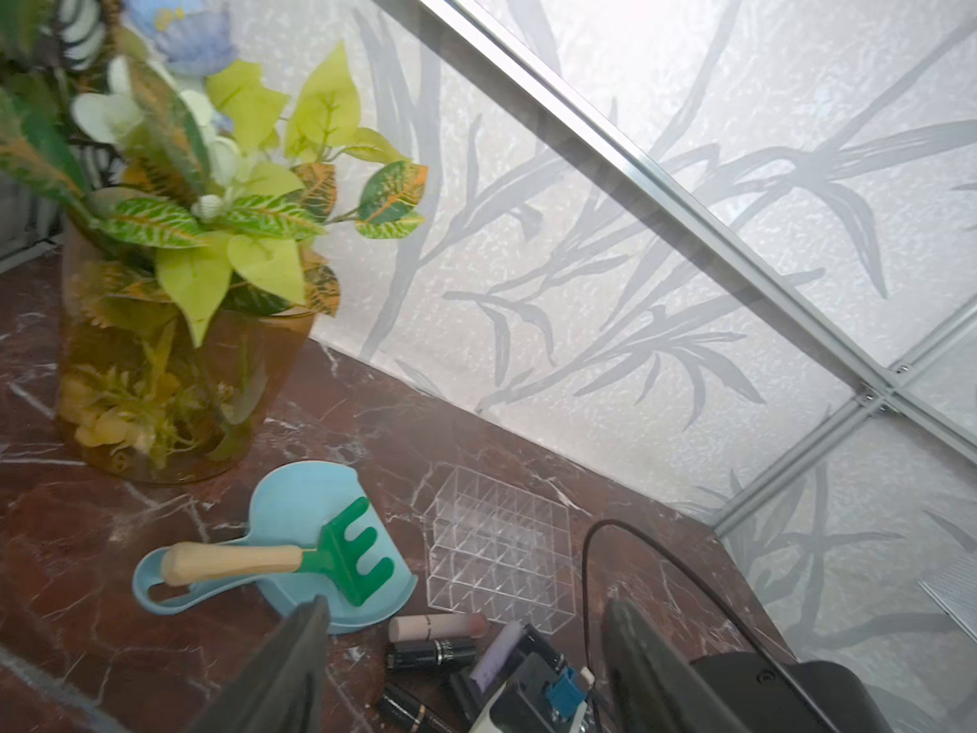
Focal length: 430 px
### From the wrist camera, does the blue scoop show up left or right of the gripper?
left

### Is the blue scoop still farther away than 6.1 inches along the line the tool tip is pointing?
Yes

